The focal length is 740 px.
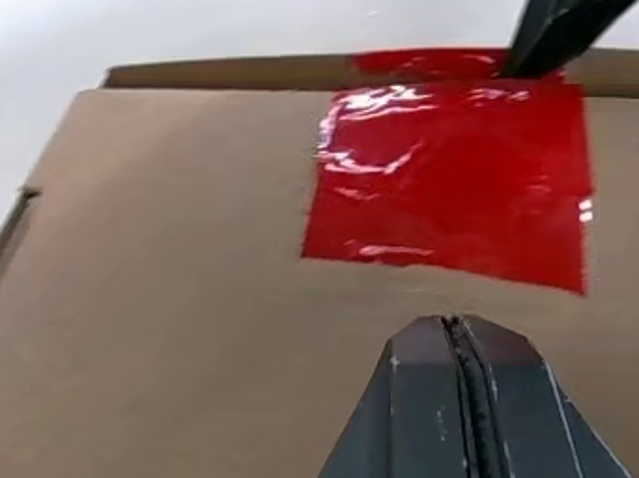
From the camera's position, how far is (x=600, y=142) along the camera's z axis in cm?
11.8

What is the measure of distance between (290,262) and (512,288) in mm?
34

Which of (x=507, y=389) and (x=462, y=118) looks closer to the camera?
(x=507, y=389)

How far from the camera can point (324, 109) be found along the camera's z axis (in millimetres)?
132

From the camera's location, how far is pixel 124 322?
113mm

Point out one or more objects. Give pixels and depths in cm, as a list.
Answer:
- tape (453, 180): 11.8 cm

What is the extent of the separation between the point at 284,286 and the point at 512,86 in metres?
0.051

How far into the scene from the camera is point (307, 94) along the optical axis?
135 mm

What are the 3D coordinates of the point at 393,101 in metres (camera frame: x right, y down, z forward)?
(0.013, -0.024, 0.130)

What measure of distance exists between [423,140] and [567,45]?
0.031 metres

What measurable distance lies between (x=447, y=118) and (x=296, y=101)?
2.7 centimetres

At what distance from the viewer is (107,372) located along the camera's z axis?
0.355ft

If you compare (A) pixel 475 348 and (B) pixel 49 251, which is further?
(B) pixel 49 251

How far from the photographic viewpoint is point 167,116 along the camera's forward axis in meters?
0.138

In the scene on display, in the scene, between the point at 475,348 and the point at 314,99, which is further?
the point at 314,99

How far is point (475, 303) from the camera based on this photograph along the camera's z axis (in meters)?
0.105

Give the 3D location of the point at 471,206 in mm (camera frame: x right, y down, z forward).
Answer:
(24, -5, 115)

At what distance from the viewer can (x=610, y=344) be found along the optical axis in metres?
0.099
